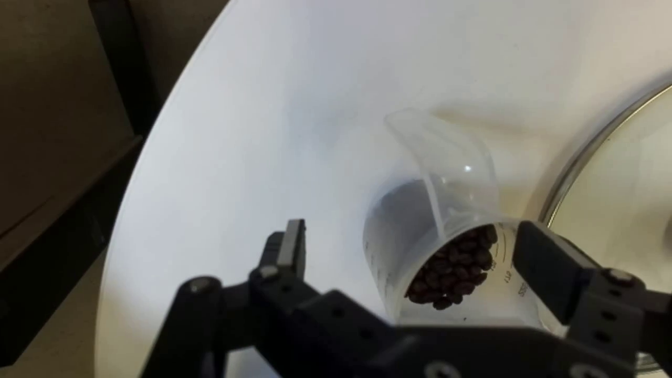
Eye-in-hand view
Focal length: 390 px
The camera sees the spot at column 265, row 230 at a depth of 24 centimeters.
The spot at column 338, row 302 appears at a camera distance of 10 centimeters.
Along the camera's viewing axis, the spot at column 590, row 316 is 9 centimeters out.
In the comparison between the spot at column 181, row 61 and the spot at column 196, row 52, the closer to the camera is the spot at column 196, row 52.
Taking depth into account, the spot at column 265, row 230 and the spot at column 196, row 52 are 11 centimeters apart.
